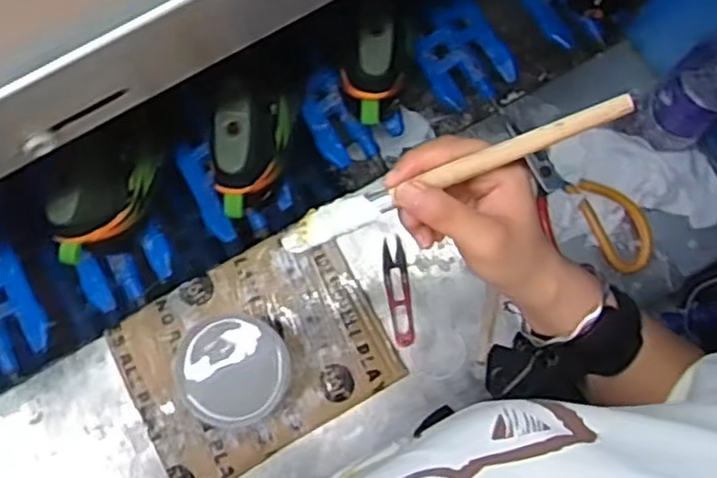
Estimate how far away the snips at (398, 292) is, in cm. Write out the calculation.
Opposite edges: (394, 236), (409, 346)
Real size parallel to the image plane ≈ 10.9 cm
Size in pixels = √((409 − 394)² + (346 − 236)²) = 111 px
Focal length ≈ 700 px
Distance from the camera = focal length × real size / size in pixels = 700 × 10.9 / 111 = 68.7 cm
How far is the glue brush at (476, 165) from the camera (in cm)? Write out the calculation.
Opposite edges: (281, 243), (630, 94)
Real size parallel to the image plane ≈ 19.8 cm
Size in pixels = √((630 − 281)² + (243 − 94)²) = 379 px
Distance from the camera = focal length × real size / size in pixels = 700 × 19.8 / 379 = 36.6 cm
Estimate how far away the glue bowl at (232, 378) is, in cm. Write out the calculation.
Opposite edges: (174, 372), (291, 372)
Real size parallel to the image plane ≈ 10.2 cm
Size in pixels = 291 − 174 = 117 px
Distance from the camera = focal length × real size / size in pixels = 700 × 10.2 / 117 = 61.0 cm
